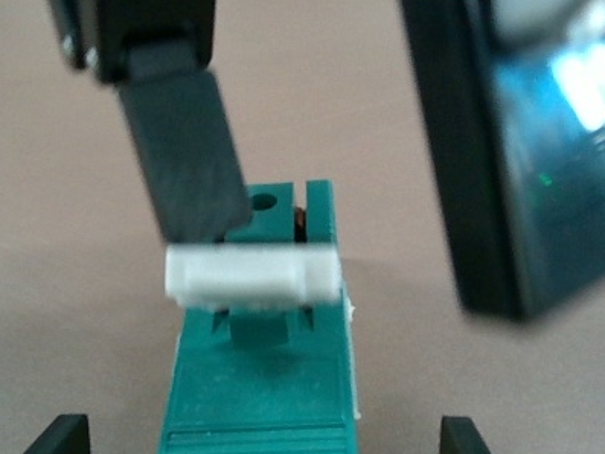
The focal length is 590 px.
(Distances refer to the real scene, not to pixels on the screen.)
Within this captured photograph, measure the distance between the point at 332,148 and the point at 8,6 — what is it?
421mm

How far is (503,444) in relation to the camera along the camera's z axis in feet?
0.507

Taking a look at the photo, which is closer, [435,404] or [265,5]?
[435,404]

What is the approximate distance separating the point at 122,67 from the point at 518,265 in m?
0.094

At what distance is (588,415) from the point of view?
160 mm

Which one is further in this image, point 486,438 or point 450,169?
point 486,438

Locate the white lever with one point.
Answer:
(252, 271)

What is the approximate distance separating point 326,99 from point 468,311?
24.4 cm

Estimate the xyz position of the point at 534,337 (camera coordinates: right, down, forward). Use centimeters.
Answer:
(7.2, 3.4, 18.3)

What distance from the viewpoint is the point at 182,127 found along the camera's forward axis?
132 millimetres

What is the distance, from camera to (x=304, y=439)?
0.123m

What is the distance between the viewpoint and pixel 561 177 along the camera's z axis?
0.096m

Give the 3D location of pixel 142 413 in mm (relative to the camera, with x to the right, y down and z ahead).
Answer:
(-46, 54, 170)

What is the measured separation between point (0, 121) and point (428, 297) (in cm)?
27.3

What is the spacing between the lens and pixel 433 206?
24.3 cm

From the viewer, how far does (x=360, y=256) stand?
220 mm

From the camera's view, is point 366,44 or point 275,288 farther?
point 366,44

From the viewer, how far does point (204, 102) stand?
5.29 inches
